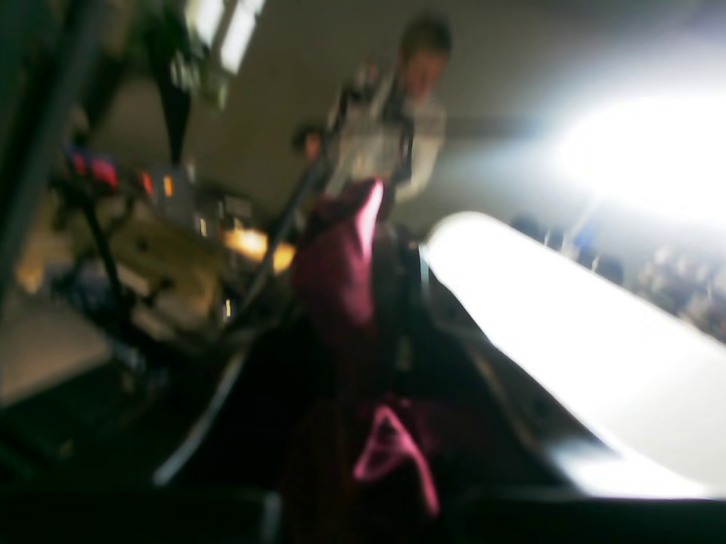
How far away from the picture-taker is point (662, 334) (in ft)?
1.862

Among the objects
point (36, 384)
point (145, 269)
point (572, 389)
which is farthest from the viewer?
point (145, 269)

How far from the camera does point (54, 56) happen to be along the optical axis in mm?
402

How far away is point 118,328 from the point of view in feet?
4.180

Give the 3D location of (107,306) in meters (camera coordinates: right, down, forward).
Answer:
(-0.809, 0.109, 1.286)

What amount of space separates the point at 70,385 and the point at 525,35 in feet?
8.798

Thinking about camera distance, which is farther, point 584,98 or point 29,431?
point 584,98

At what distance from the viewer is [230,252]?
1.055m

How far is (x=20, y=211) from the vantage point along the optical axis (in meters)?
0.459

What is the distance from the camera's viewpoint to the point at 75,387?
838mm

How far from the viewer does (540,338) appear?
0.601 m

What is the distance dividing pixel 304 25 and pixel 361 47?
1.432ft

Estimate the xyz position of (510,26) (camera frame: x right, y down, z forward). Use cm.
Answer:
(84.3, -141.0, 237.3)

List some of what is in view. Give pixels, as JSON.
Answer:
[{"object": "person", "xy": [407, 113]}, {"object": "shirt", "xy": [339, 287]}]

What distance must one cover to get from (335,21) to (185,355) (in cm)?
243.2

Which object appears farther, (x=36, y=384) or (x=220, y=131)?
(x=220, y=131)

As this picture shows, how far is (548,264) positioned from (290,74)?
2.731 m

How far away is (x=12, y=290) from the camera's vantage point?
1.823ft
